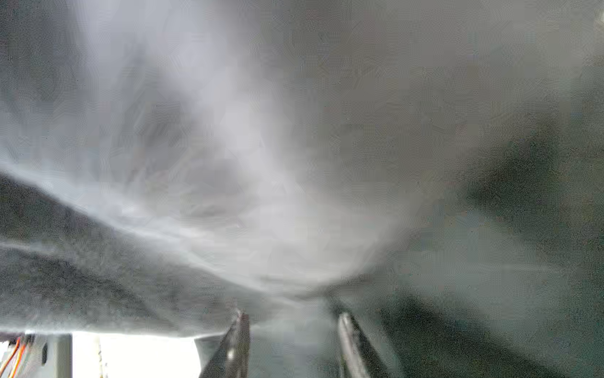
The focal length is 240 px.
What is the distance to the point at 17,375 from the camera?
0.680 feet

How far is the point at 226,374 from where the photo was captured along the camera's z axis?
0.07 m

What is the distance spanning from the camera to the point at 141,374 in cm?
18.1

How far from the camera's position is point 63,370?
0.20 metres

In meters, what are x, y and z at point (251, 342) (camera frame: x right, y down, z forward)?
(-0.030, 0.085, 0.143)

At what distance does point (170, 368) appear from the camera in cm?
17.4

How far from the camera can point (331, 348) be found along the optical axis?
0.14 m

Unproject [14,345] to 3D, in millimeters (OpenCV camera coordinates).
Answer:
(-270, 137, 218)

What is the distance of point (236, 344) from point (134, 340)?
17.9cm

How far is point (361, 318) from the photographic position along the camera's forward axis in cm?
12.9

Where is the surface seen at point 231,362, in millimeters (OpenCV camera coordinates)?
(-20, 46, 69)

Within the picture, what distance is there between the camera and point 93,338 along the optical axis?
20.6 centimetres

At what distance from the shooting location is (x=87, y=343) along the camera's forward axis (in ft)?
0.68
